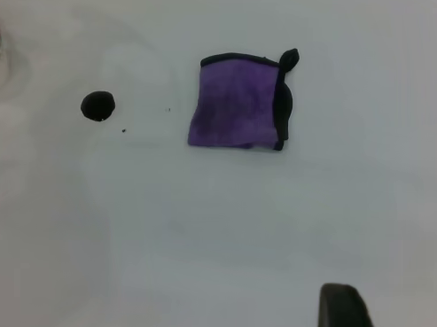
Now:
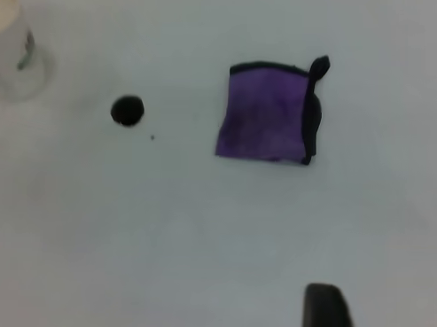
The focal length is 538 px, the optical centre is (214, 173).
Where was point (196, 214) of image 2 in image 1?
[170, 203]
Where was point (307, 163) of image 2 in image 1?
[280, 149]
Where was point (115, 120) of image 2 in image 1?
[86, 116]
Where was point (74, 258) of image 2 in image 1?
[45, 251]
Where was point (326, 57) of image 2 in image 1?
[295, 50]
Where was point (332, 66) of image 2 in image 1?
[301, 59]
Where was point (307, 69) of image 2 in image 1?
[277, 60]
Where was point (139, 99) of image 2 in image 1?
[110, 95]
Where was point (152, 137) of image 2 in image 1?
[124, 131]
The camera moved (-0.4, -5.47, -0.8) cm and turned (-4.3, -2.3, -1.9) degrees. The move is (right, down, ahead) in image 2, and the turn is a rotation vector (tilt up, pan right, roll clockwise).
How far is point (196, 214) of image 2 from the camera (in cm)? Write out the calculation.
In image 1: (170, 203)
Lens distortion: small
With the camera's turn undone = (170, 203) rotated by (4.3, 2.3, 1.9) degrees = (191, 161)
Shift in y = 161 - 214 = -53 px
Pixels from centre = 161 - 173 = -12 px
Depth = (focal length × move down - pixels from centre × move ahead) / shift = (538 × (-5.47) - (-12) × (-0.8)) / (-53) = (-2942.86 - 9.6) / (-53) = -2952.46 / (-53) = 55.7 cm
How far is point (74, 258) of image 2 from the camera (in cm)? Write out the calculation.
In image 1: (45, 251)
Lens distortion: small
With the camera's turn undone = (45, 251) rotated by (4.3, 2.3, 1.9) degrees = (68, 204)
Shift in y = 204 - 258 = -54 px
Pixels from centre = 204 - 173 = 31 px
Depth = (focal length × move down - pixels from centre × move ahead) / shift = (538 × (-5.47) - 31 × (-0.8)) / (-54) = (-2942.86 - (-24.8)) / (-54) = -2918.06 / (-54) = 54.0 cm
